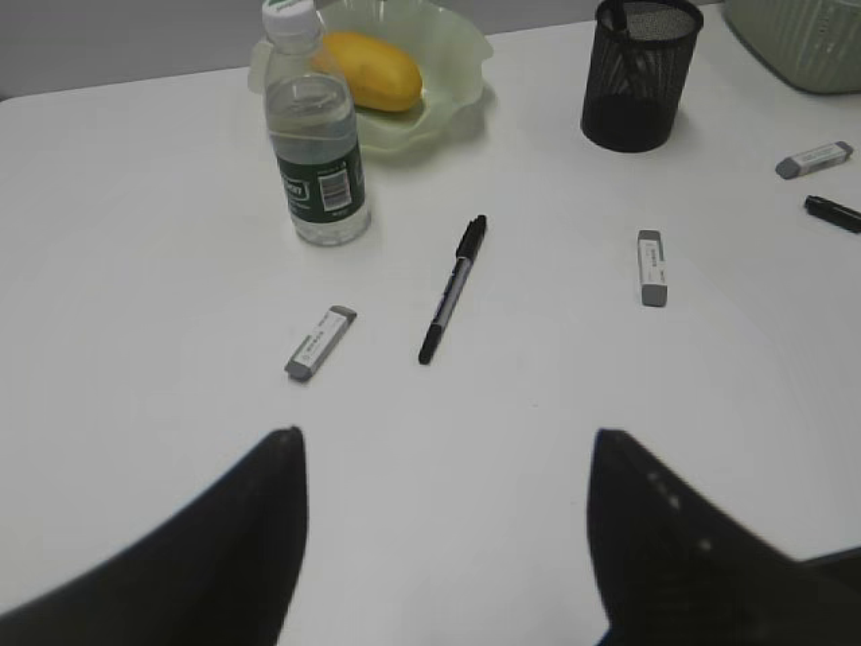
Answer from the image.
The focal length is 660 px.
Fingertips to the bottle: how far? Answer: 0.34 m.
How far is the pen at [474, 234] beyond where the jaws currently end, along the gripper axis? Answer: 0.37 m.
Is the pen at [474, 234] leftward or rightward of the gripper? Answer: Right.
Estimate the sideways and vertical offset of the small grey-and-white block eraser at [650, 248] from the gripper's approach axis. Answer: 0.15 m right, 0.06 m down.
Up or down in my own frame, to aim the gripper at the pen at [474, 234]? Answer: Down.
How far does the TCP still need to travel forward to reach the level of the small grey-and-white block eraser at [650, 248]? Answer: 0.35 m.
